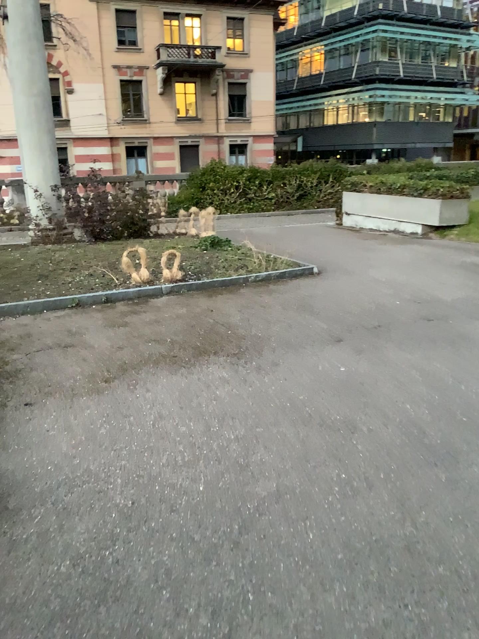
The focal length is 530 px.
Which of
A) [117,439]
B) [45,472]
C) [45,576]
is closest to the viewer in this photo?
[45,576]

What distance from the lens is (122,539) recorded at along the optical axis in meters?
2.03

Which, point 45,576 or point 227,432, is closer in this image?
point 45,576

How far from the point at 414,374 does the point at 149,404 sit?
1637mm

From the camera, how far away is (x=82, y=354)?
3.83m

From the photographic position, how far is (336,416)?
9.36 ft

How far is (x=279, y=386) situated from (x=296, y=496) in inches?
41.3

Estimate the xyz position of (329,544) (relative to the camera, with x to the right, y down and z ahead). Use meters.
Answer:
(0.34, 0.86, 1.96)

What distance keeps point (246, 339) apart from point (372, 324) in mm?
1004

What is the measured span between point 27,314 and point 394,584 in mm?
3954

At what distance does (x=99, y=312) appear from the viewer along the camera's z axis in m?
4.77

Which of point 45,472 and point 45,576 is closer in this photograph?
point 45,576

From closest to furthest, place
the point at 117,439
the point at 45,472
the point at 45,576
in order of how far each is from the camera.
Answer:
the point at 45,576
the point at 45,472
the point at 117,439

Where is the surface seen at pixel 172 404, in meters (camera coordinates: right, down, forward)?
(-0.38, 0.53, 3.07)

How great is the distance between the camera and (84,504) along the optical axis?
2.23 m

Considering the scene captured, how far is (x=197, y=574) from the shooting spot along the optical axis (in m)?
1.85

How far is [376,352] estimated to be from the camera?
3.66 m

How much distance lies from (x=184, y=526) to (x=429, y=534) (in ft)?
3.06

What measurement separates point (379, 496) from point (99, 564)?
44.7 inches

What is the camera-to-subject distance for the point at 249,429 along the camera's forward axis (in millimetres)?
2768

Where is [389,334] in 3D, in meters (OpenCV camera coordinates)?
(1.13, 0.16, 3.95)

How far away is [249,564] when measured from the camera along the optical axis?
6.19 ft
